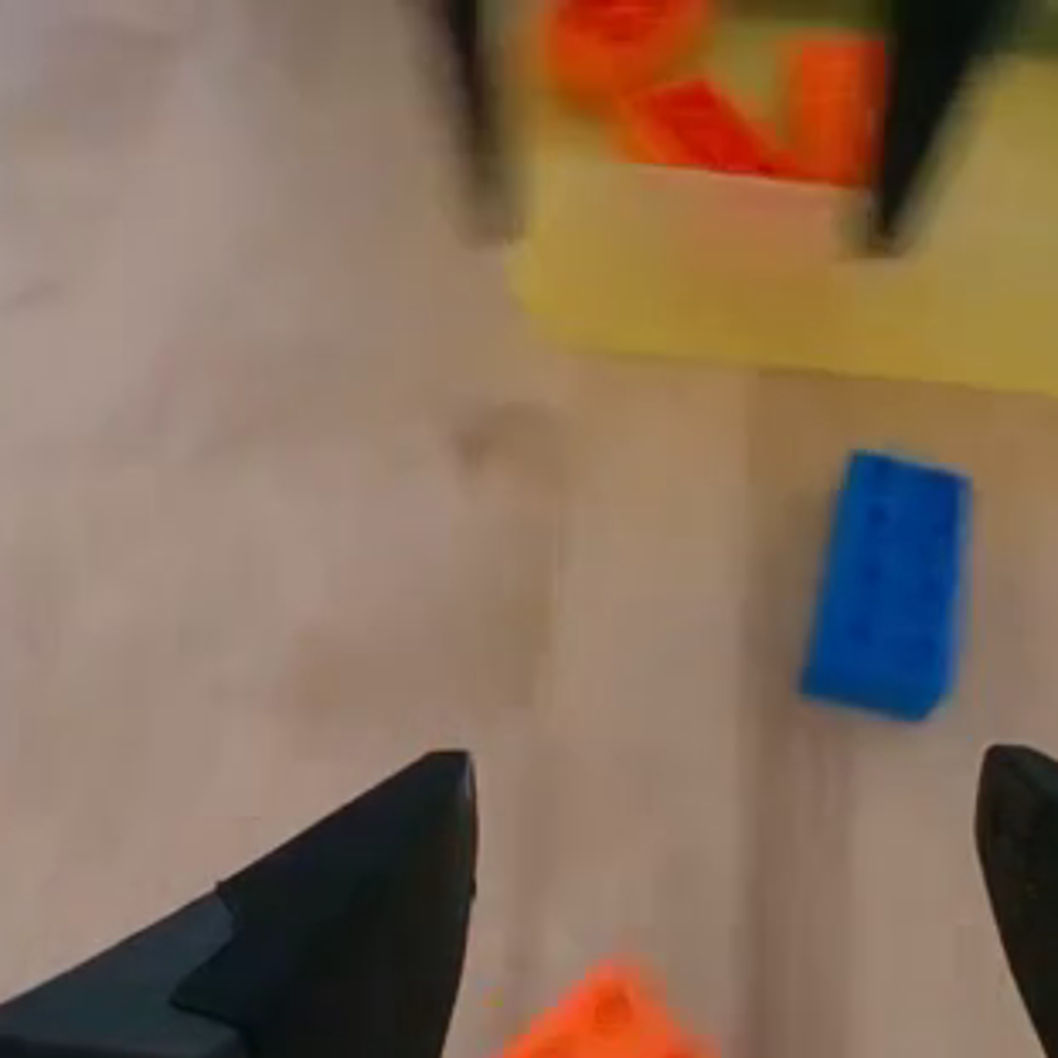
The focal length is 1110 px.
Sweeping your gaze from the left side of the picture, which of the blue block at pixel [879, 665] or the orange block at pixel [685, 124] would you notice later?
The blue block.

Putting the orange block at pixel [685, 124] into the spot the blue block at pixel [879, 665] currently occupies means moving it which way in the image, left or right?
Right.

